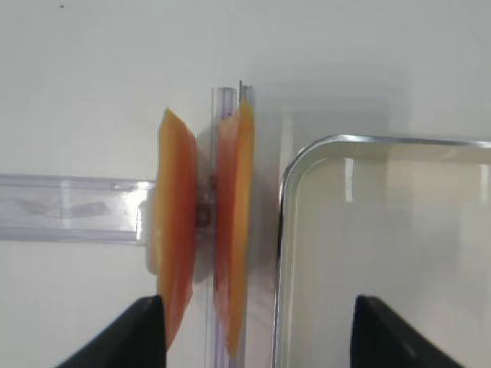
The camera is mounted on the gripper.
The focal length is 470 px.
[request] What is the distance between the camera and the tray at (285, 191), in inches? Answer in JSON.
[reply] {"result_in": 9.6}
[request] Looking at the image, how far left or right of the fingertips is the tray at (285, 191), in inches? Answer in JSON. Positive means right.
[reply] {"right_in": 0.6}
